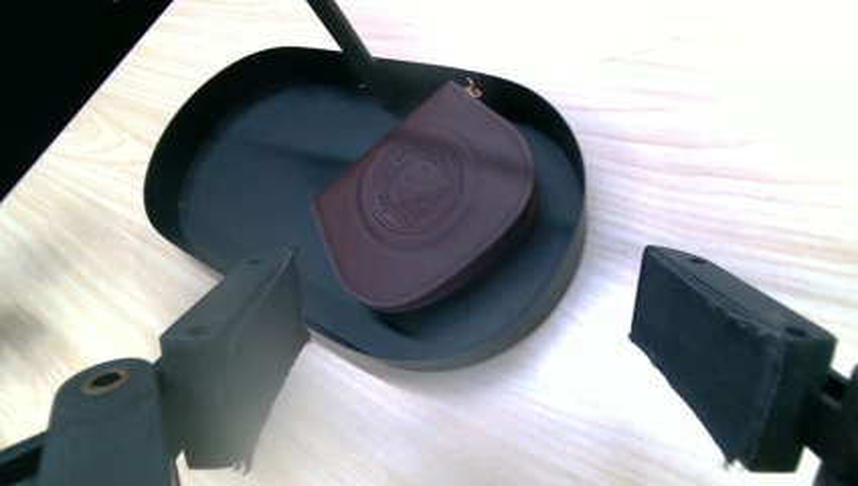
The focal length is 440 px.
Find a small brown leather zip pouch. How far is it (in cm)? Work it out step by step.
Location: (423, 213)
Edges: (342, 284), (517, 133)
Apparent span = sqrt((517 - 342)**2 + (284 - 133)**2) = 231 px
True span ~ 10.6 cm
Depth = focal length * true span / apparent span = 440 * 10.6 / 231 = 20.2 cm
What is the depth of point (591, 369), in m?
0.18
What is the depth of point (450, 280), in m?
0.19
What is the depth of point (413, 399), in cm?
19.8
